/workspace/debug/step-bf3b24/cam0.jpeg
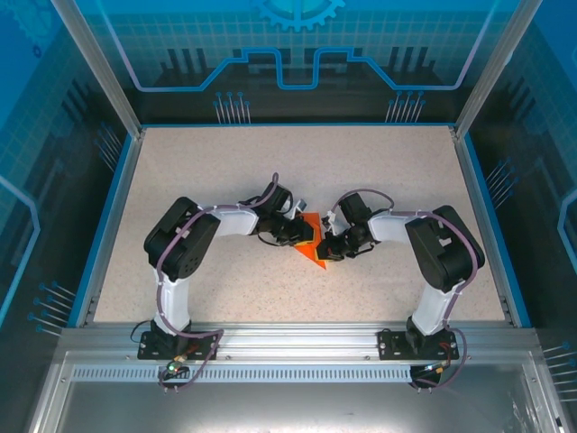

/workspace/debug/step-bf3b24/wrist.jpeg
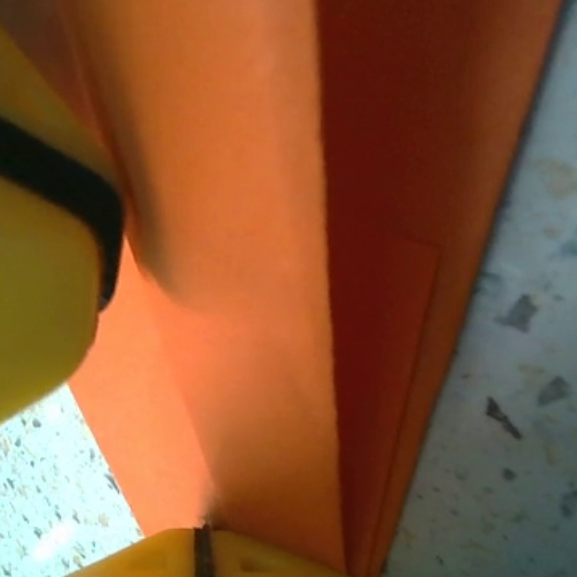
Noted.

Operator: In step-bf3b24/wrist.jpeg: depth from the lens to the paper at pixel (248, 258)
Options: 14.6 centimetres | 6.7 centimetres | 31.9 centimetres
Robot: 6.7 centimetres
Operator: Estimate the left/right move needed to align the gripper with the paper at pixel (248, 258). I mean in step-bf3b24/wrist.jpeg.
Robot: 0.4 centimetres to the right
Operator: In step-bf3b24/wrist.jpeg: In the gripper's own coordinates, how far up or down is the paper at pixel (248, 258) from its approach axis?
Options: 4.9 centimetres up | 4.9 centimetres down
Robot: 4.9 centimetres up
